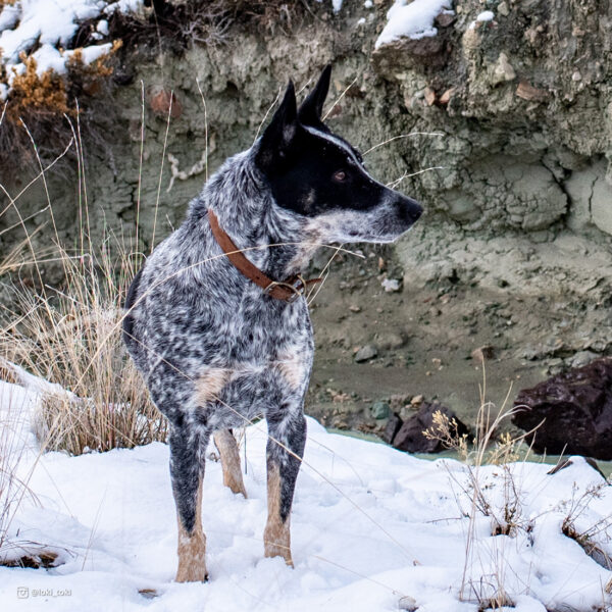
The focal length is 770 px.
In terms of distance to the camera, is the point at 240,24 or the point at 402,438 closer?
the point at 402,438

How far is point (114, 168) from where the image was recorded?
8.13m

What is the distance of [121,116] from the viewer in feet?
26.4

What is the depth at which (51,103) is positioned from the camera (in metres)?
7.20

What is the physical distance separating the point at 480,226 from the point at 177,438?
508cm

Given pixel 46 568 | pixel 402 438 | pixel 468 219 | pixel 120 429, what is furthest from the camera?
pixel 468 219

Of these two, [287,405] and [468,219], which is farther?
[468,219]

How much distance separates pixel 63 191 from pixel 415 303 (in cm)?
394

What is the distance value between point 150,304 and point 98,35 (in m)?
5.43

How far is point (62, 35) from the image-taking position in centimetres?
747

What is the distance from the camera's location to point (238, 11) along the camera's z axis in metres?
7.68

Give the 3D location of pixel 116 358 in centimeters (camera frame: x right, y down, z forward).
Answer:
(-116, 32, 472)

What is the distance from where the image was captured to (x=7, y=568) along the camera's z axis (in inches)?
107

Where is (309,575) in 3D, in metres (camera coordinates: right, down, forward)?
(0.01, 1.01, 2.88)

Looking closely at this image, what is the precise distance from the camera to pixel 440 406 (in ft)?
19.6

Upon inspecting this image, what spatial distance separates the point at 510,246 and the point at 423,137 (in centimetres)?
129

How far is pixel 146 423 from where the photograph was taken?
430 cm

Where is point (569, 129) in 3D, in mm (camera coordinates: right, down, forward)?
(2177, -1461, 6387)

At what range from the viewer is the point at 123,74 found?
782 centimetres

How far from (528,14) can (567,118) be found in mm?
887

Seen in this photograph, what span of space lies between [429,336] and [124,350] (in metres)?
3.13

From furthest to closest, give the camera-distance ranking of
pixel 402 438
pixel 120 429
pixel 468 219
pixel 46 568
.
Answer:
pixel 468 219 > pixel 402 438 > pixel 120 429 > pixel 46 568
